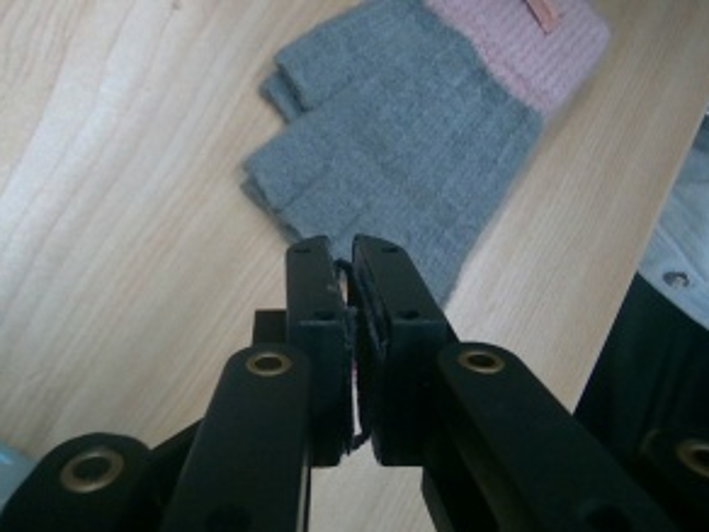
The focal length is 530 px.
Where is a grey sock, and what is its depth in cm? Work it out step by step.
Location: (389, 166)
Opposite edges: (296, 85), (499, 200)
Apparent size = √((499 - 296)² + (200 - 85)²) = 233 px
Physical size ≈ 10.0 cm
Distance = focal length · physical size / apparent size = 530 · 10.0 / 233 = 22.7 cm
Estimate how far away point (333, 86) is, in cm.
22.1
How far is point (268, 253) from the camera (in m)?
0.21
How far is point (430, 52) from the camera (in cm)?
23.4
